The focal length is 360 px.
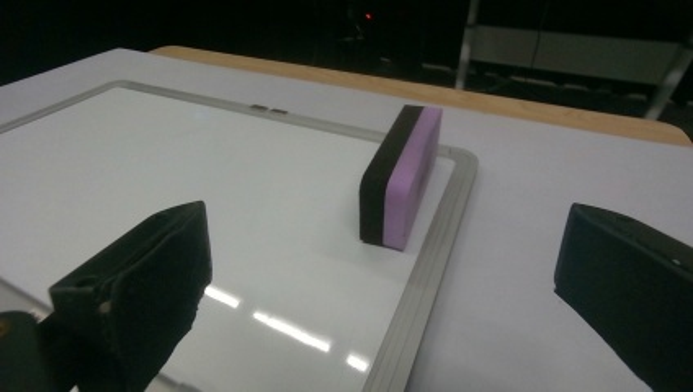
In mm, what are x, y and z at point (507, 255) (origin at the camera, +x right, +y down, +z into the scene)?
(103, 39, 227)

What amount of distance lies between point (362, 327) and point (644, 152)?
1.028 ft

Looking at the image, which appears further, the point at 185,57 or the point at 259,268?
the point at 185,57

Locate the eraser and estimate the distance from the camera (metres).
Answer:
[401,175], 0.201 metres

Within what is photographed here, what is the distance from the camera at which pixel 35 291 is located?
20.6 centimetres

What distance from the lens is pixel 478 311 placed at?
7.75 inches

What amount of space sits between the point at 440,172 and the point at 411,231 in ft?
0.235

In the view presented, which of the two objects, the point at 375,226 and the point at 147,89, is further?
the point at 147,89

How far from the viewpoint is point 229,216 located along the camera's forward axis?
25.0 cm

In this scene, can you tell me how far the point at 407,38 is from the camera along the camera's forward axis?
180.9cm

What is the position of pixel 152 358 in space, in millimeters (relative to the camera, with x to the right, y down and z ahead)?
(-35, 30, 64)

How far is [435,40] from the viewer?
67.23 inches

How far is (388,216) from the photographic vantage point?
0.208 m

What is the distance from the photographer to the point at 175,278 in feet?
0.234

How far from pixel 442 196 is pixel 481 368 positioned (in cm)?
11.9

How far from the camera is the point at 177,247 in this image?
7.2cm

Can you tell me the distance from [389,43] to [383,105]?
65.12 inches

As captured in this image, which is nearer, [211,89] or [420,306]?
[420,306]
